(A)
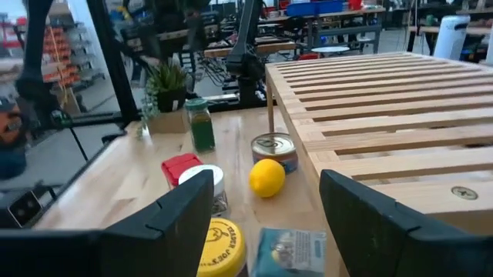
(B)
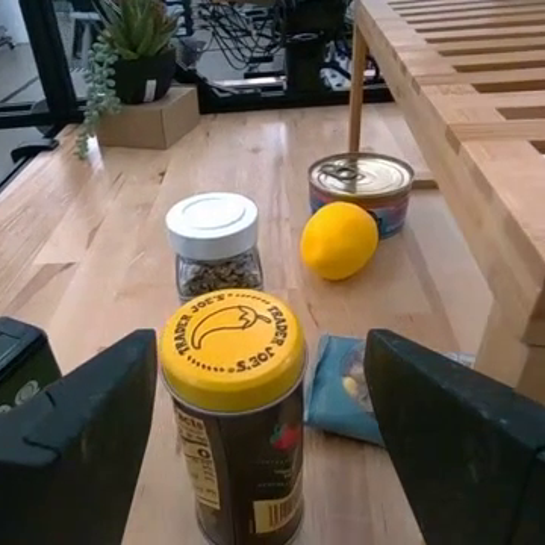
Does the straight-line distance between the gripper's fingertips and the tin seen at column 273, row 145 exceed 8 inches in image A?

yes

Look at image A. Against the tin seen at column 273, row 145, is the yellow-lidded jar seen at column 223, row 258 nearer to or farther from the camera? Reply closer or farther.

closer

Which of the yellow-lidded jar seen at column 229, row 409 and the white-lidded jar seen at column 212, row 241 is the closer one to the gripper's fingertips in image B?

the yellow-lidded jar

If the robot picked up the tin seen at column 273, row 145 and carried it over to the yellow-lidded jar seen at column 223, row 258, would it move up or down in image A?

down

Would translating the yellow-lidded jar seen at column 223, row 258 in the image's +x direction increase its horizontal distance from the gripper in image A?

no

